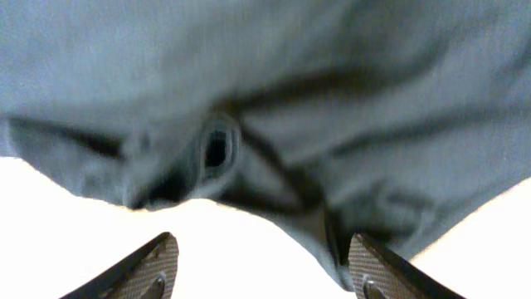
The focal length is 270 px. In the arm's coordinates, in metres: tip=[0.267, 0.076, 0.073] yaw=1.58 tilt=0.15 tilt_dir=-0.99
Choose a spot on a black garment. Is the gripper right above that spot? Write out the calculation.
Black garment: pixel (328, 113)
Spot straight below the gripper: (280, 142)
Offset right in the picture ≈ 0.027 m
Offset up in the picture ≈ 0.020 m
Picture right, in the arm's axes = (cos(yaw), sin(yaw)) = (cos(1.58), sin(1.58)) = (-0.009, 1.000)
Picture up, in the arm's axes = (-sin(yaw), cos(yaw)) = (-1.000, -0.009)
Move = offset right · picture right + offset up · picture up = 0.027 · (-0.009, 1.000) + 0.020 · (-1.000, -0.009) = (-0.020, 0.027) m
Target = tip + move = (0.267, 0.076) + (-0.020, 0.027) = (0.247, 0.103) m
Distance to move = √((-0.020)² + 0.027²) = 0.034 m
Lined up (within 0.02 m)? 0.034 ≥ 0.02, so no
